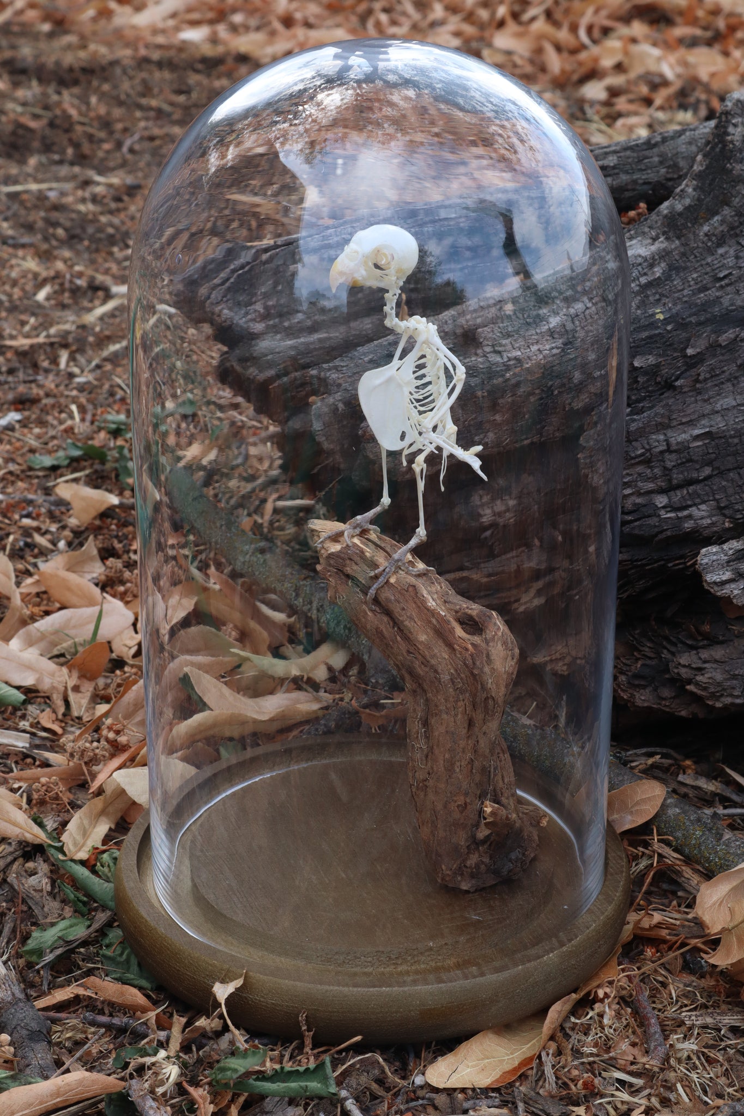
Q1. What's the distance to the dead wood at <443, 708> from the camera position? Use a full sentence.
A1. The scene depth at the dead wood at <443, 708> is 22.8 in.

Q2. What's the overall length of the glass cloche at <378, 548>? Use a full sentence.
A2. Judging from the image, the glass cloche at <378, 548> is about 14.3 in long.

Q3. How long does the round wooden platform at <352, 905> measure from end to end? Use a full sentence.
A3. Along its longest axis, the round wooden platform at <352, 905> measures 6.8 in.

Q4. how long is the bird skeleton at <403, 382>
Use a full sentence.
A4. The length of the bird skeleton at <403, 382> is about 4.6 in.

